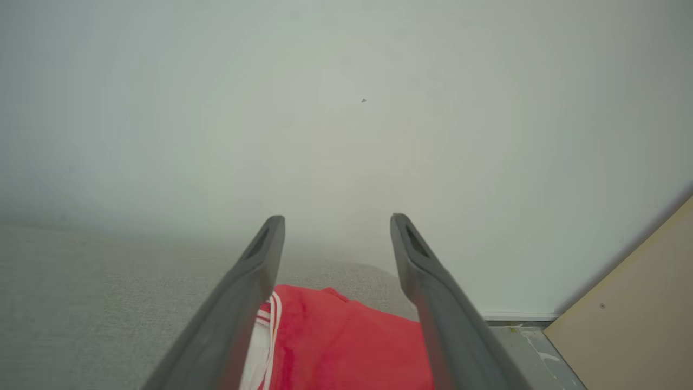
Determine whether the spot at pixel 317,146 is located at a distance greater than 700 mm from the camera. No.
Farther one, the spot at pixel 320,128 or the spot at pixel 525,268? The spot at pixel 525,268.
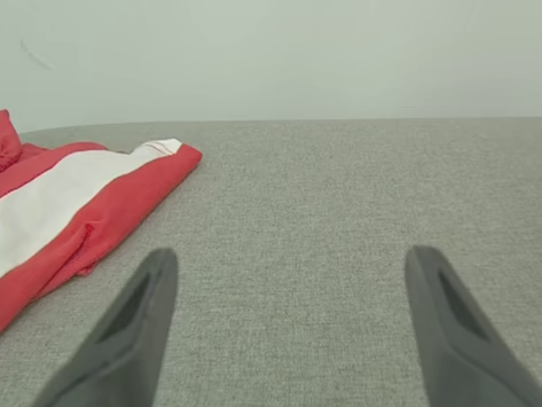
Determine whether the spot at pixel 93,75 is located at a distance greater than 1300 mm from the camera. No.
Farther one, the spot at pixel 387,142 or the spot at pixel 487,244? The spot at pixel 387,142.
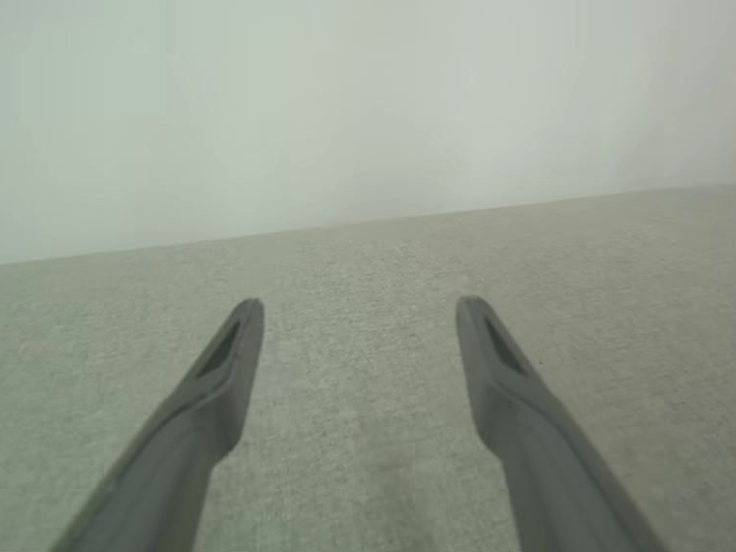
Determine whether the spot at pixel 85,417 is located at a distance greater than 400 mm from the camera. No.
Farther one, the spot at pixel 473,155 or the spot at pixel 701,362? The spot at pixel 473,155.
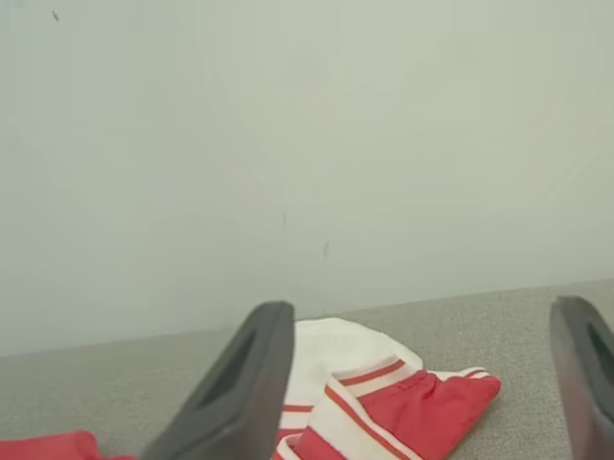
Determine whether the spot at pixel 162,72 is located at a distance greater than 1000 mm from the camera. No.
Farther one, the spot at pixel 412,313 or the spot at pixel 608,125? The spot at pixel 608,125.
